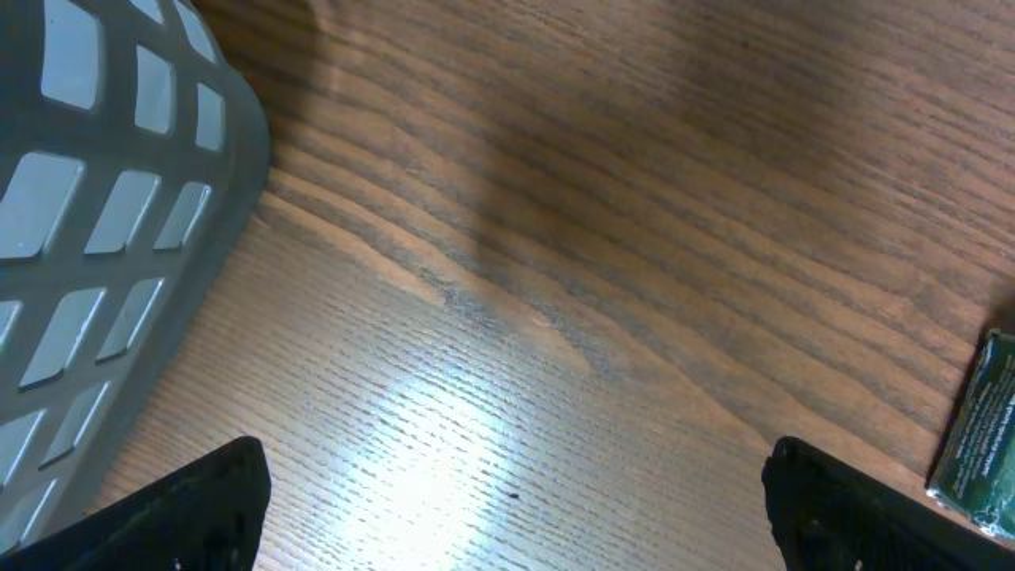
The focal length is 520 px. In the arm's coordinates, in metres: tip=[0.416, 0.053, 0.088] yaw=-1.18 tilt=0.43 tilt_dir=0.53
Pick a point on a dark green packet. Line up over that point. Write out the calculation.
Dark green packet: at (971, 486)
Going straight down, the gripper lands at: (526, 368)
Offset right in the picture ≈ 0.152 m
Offset up in the picture ≈ -0.033 m
Picture right, in the arm's axes = (cos(yaw), sin(yaw)) = (cos(-1.18), sin(-1.18)) = (0.381, -0.925)
Picture up, in the arm's axes = (-sin(yaw), cos(yaw)) = (0.925, 0.381)
Move = offset right · picture right + offset up · picture up = 0.152 · (0.381, -0.925) + (-0.033) · (0.925, 0.381) = (0.027, -0.153) m
Target = tip + move = (0.416, 0.053) + (0.027, -0.153) = (0.443, -0.100) m
Length of the move = √(0.027² + (-0.153)²) = 0.155 m
Lined up before the move (within 0.02 m)? 0.155 ≥ 0.02, so no
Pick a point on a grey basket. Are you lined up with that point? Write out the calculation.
Grey basket: at (135, 127)
Going straight down, the gripper lands at: (526, 368)
Offset right in the picture ≈ -0.089 m
Offset up in the picture ≈ 0.069 m
Picture right, in the arm's axes = (cos(yaw), sin(yaw)) = (cos(-1.18), sin(-1.18)) = (0.381, -0.925)
Picture up, in the arm's axes = (-sin(yaw), cos(yaw)) = (0.925, 0.381)
Move = offset right · picture right + offset up · picture up = -0.089 · (0.381, -0.925) + 0.069 · (0.925, 0.381) = (0.030, 0.109) m
Target = tip + move = (0.416, 0.053) + (0.030, 0.109) = (0.446, 0.162) m
Length of the move = √(0.030² + 0.109²) = 0.113 m
Lined up (within 0.02 m)? 0.113 ≥ 0.02, so no
